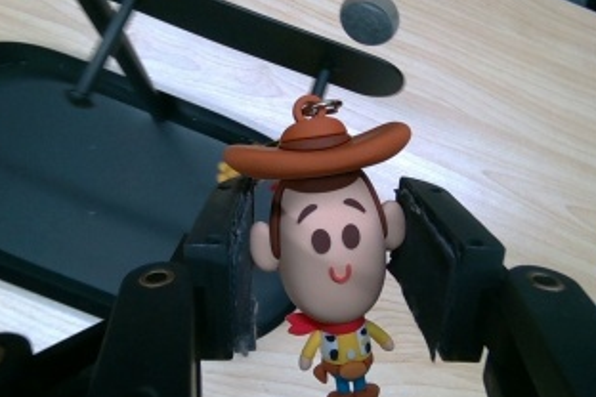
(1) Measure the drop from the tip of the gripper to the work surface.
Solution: ~7.9 inches
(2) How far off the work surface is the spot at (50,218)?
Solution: ~0.0 inches
